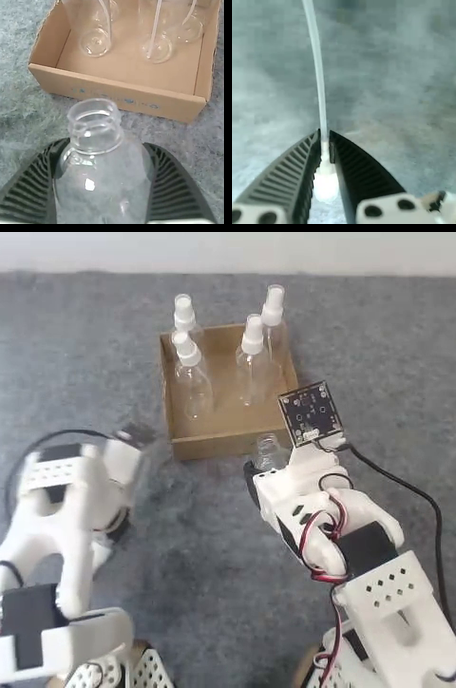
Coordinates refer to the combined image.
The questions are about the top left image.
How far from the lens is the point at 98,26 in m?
0.29

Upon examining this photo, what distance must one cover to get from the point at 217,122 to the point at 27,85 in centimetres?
20.6

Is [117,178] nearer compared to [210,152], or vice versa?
[117,178]

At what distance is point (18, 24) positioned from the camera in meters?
0.32

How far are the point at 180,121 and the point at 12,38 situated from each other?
0.22 metres

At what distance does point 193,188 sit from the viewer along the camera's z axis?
0.317 ft

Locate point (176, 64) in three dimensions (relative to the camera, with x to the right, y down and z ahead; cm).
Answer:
(7.1, -5.2, 27.6)

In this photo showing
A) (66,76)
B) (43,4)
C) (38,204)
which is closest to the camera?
(38,204)

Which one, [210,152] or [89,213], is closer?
[89,213]

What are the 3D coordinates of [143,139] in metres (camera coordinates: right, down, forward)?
(0.031, 0.027, 0.249)

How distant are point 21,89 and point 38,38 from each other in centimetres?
7.0

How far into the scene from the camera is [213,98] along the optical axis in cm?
26.0

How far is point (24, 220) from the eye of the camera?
84 millimetres

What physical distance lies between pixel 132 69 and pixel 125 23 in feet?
0.21

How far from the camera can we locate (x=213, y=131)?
0.25m

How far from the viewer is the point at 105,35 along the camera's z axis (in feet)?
0.96

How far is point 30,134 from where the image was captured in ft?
0.85

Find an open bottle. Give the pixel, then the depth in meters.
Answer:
(100, 192), 0.109 meters
